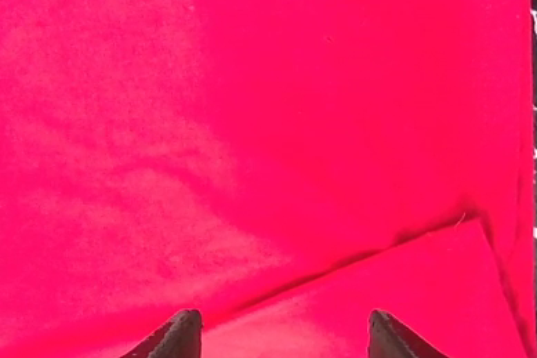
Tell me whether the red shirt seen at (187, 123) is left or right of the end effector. left
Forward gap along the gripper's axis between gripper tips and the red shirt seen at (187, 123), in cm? 16.6
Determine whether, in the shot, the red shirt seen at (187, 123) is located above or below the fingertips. above
